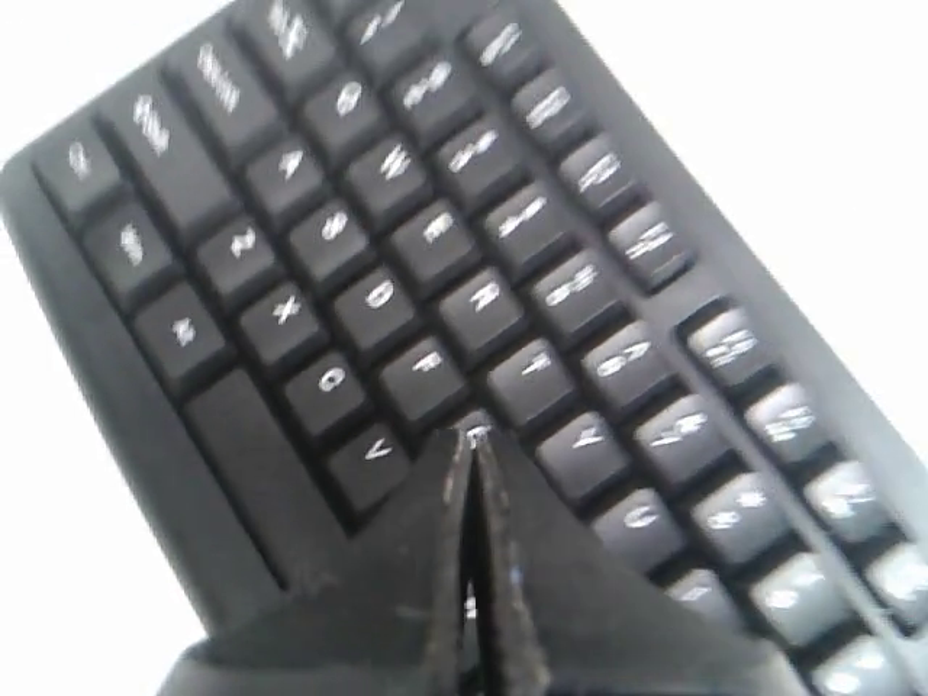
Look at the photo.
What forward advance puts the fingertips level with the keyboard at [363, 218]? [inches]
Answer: about 2.4 inches
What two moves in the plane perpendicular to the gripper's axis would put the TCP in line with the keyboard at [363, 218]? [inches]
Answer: 0.9 inches left and 1.5 inches up
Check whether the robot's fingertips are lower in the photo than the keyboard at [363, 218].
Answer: yes
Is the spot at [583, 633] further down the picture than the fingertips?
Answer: yes
